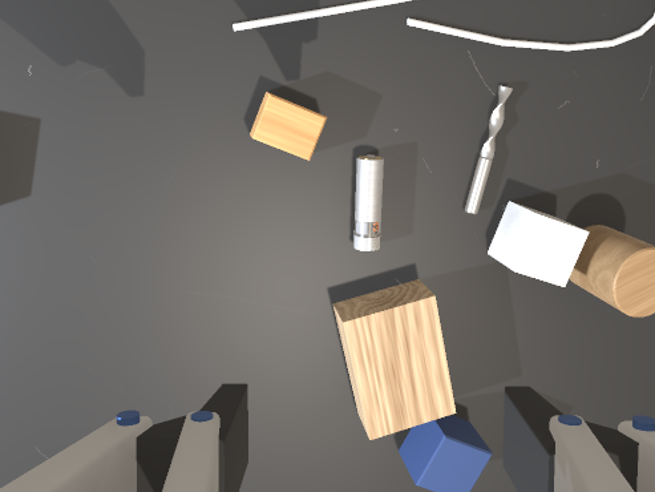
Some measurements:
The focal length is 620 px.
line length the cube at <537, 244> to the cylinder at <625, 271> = 2 inches.
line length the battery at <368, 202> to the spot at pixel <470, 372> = 5 inches.
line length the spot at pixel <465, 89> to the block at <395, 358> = 6 inches.
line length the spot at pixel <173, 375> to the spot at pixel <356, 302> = 4 inches.
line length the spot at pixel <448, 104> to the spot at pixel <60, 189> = 8 inches.
